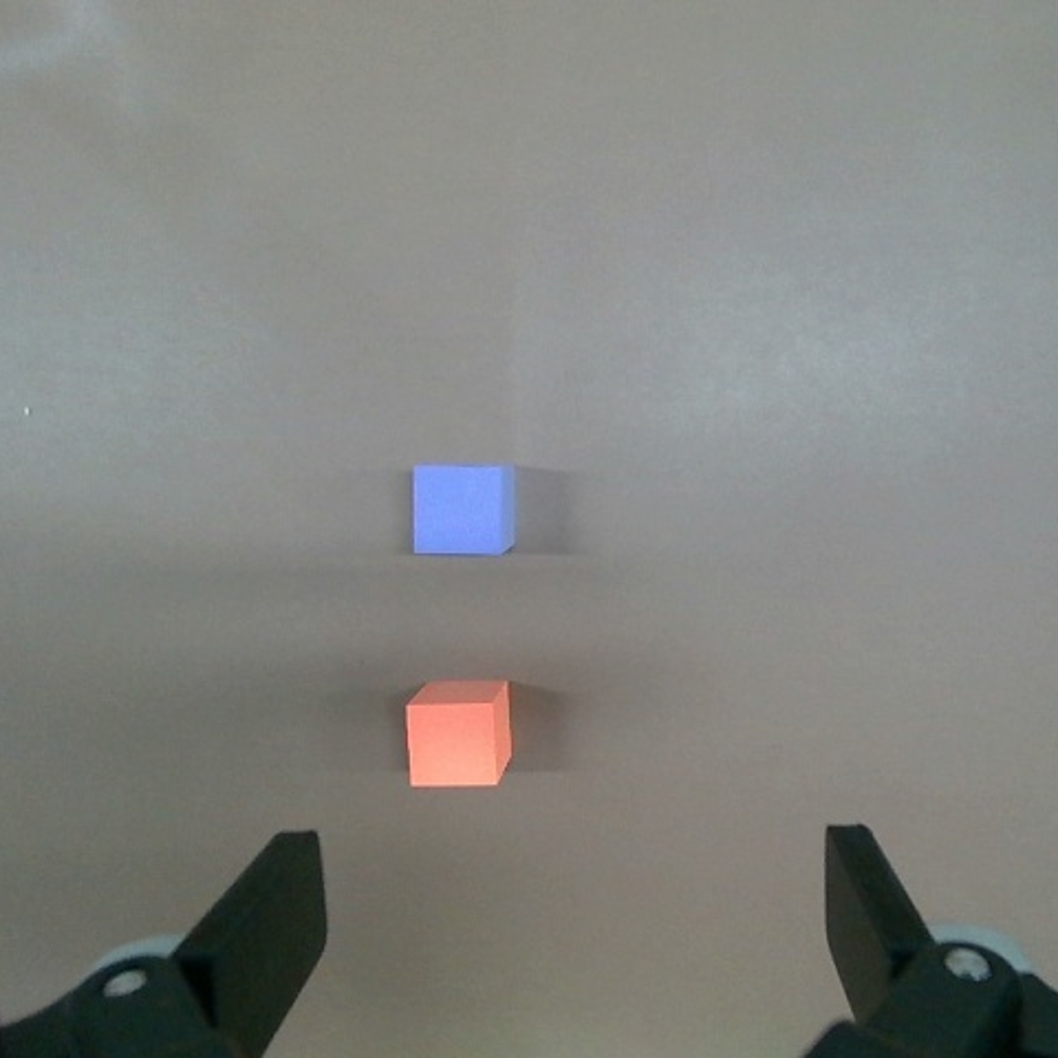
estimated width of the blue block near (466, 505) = 7 centimeters
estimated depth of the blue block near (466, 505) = 58 centimeters
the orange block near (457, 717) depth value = 60 centimeters
